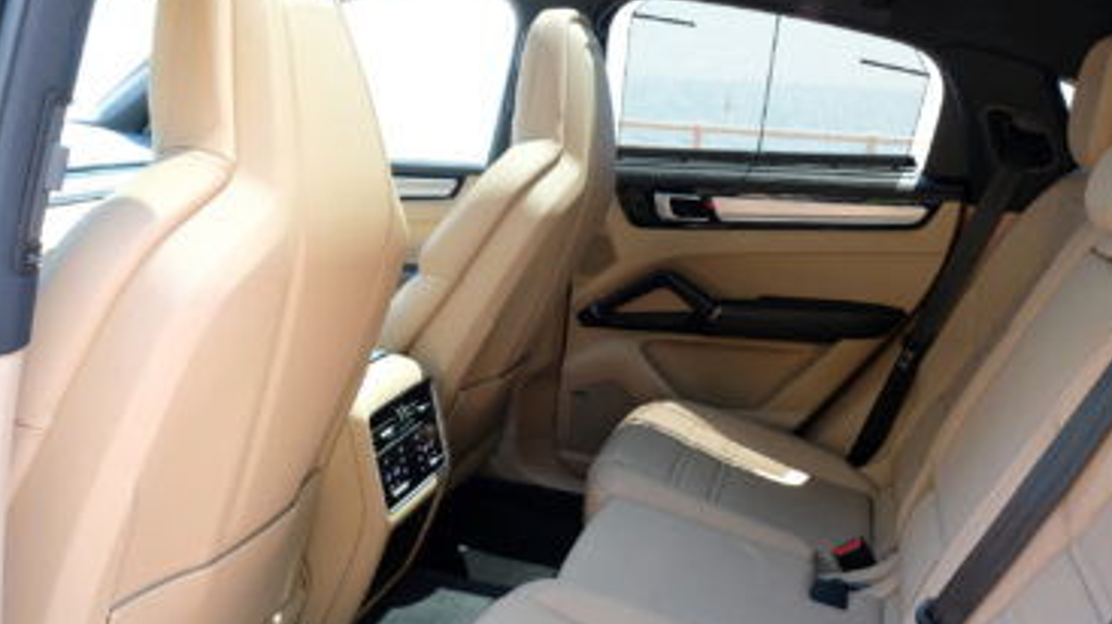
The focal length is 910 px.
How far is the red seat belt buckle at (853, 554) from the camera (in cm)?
147.7
